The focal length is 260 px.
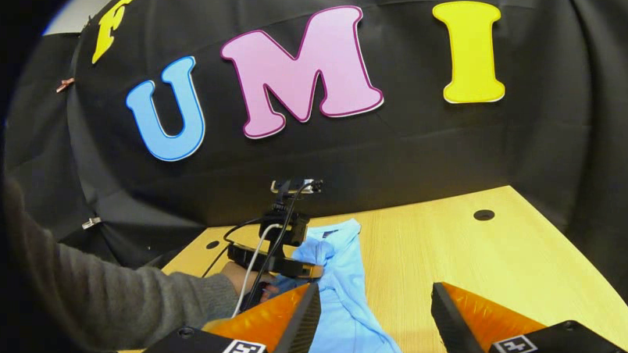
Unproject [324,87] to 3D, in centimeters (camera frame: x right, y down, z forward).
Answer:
(1.7, -23.4, 54.7)

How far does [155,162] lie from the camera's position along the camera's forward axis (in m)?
0.724

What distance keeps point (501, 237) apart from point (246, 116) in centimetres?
68.3

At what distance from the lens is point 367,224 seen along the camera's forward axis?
0.645 m

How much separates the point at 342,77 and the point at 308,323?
544 millimetres

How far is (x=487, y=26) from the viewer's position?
1.199ft

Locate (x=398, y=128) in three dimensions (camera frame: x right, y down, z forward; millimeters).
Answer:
(200, -132, 564)

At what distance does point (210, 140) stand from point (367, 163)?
0.446m

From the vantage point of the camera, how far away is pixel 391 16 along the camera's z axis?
16.98 inches

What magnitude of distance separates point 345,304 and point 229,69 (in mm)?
645

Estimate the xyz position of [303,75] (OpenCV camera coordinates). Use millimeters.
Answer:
(-34, -265, 541)

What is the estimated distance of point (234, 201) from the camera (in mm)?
776

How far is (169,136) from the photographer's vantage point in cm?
65.2

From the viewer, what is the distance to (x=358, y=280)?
0.438 m

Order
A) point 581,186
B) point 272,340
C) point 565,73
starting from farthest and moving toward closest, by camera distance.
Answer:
point 581,186 → point 565,73 → point 272,340

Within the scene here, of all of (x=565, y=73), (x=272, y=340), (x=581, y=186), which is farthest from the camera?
(x=581, y=186)

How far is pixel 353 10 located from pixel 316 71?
18.8 cm

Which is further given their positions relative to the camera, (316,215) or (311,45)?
(316,215)

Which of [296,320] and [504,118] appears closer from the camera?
[296,320]

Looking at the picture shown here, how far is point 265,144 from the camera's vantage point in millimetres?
650

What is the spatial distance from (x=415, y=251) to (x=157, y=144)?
0.782 metres

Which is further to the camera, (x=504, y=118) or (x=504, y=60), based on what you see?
(x=504, y=118)

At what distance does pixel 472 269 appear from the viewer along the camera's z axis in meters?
0.355
